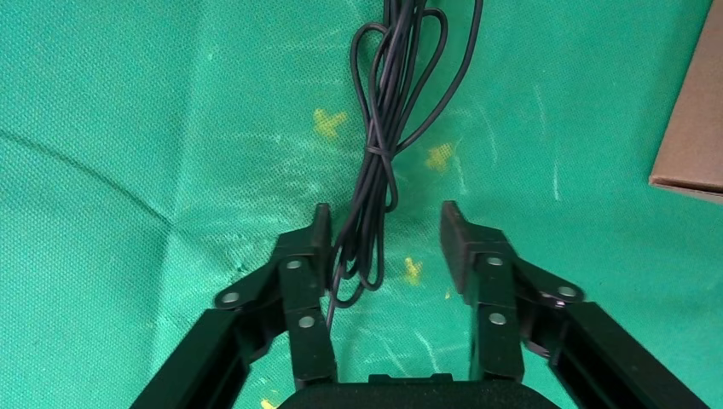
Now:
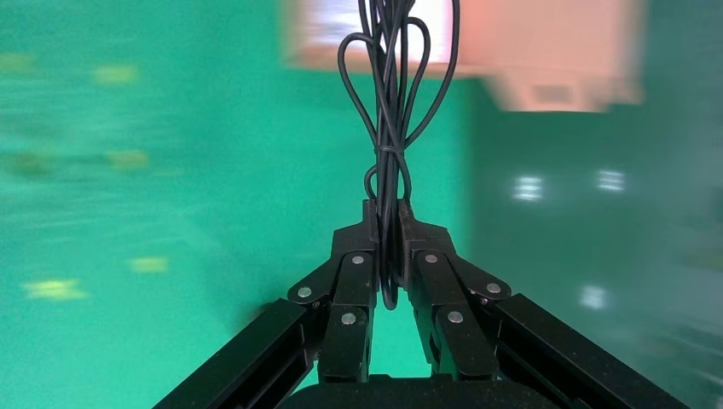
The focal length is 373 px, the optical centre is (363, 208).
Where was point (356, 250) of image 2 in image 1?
on the gripper
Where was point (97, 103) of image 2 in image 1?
[299, 188]
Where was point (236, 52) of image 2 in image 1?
[484, 140]
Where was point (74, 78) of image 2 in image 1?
[281, 153]
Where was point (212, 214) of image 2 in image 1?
[393, 344]
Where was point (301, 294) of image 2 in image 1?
on the gripper
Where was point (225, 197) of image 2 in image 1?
[415, 325]
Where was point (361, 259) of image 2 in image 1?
on the gripper
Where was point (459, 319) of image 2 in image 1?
on the gripper
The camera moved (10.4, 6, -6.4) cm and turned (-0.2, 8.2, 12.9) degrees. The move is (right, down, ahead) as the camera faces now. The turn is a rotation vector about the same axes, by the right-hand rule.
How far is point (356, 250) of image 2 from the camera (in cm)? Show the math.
In image 1: it moves with the camera, so can't triangulate
Depth by eye ≈ 12.1 cm
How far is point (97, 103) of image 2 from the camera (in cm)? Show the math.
In image 1: (299, 188)
Lens distortion: small
With the camera's turn undone = (299, 188) rotated by (0.2, -8.2, -12.9) degrees = (240, 207)
Disparity in x = 240 - 97 = 143 px
Pixels from centre = 240 - 363 = -123 px
Depth = (focal length * move right - pixels from centre * move ahead) / disparity = (373 * 10.4 - (-123) * (-6.4)) / 143 = (3879.2 - 787.2) / 143 = 3092 / 143 = 21.6 cm
